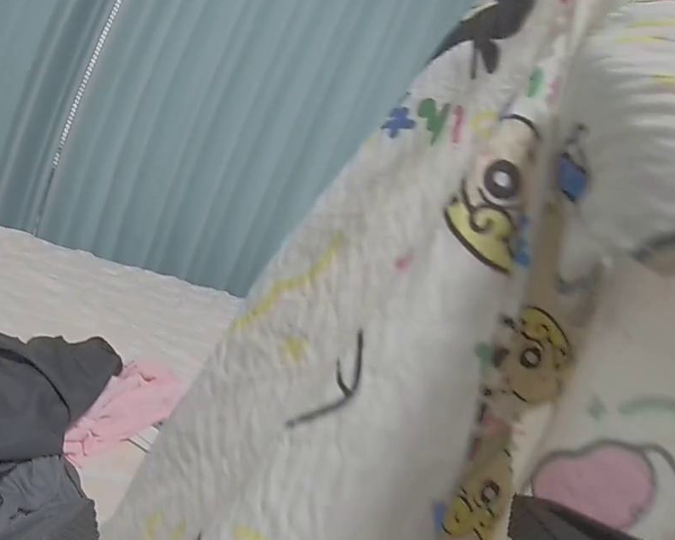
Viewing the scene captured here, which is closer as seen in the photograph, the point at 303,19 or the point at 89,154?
the point at 89,154

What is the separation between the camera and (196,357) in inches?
32.84

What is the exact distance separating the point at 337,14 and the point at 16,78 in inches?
45.78

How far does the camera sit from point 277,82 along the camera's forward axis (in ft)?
5.073

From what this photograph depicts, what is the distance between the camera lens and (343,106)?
173.1 cm

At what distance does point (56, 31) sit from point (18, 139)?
1.148 feet

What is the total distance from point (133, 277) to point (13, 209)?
0.527 metres

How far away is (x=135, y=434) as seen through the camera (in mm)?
514

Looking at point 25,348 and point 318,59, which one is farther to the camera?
point 318,59

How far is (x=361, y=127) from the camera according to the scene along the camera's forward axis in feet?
5.930

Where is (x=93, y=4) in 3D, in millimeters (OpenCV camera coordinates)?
(-731, -825, 1105)

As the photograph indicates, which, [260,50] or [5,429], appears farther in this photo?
[260,50]

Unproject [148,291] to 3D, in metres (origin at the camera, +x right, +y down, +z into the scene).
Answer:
(-0.486, 0.053, 1.067)

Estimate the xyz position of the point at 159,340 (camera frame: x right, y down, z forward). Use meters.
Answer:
(-0.354, 0.140, 0.825)

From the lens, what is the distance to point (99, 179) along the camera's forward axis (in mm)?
1318

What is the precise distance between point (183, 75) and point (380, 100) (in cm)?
83.5

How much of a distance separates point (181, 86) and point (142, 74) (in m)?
0.139

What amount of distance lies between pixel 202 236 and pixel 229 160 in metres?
0.304

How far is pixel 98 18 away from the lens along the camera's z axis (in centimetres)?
112.7

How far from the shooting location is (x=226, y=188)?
1.588m

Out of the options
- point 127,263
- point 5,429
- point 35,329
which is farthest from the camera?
point 127,263

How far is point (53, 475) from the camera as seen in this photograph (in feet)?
1.114

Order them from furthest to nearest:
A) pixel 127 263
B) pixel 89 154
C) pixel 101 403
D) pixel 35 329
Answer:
pixel 127 263
pixel 89 154
pixel 35 329
pixel 101 403
